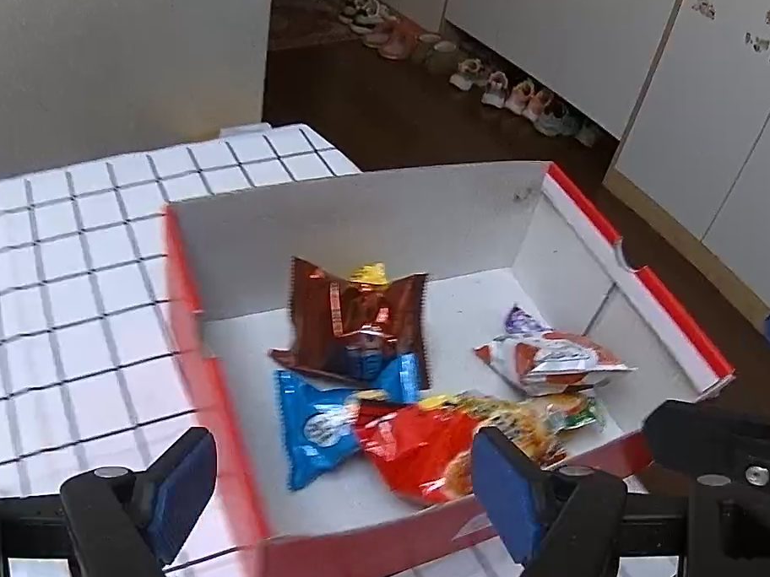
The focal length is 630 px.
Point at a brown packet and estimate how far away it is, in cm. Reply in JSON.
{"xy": [358, 322], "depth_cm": 37.3}
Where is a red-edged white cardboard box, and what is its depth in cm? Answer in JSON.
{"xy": [499, 234], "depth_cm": 47.9}
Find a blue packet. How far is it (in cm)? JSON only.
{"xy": [316, 417], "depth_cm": 35.1}
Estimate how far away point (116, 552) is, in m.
0.075
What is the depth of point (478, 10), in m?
2.292
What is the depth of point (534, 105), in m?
2.235
